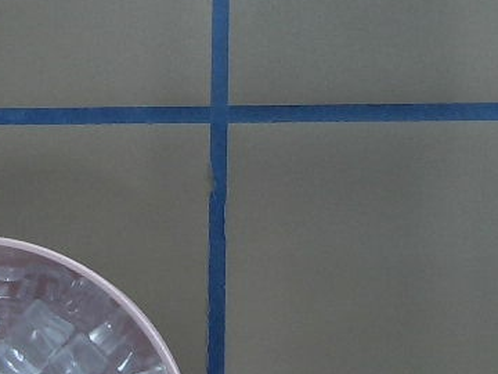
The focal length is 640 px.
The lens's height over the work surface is 37 cm.
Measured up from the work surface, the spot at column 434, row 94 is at 0 cm.
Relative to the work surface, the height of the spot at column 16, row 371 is 6 cm.
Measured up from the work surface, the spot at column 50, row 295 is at 6 cm.
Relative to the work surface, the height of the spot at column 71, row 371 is 6 cm.
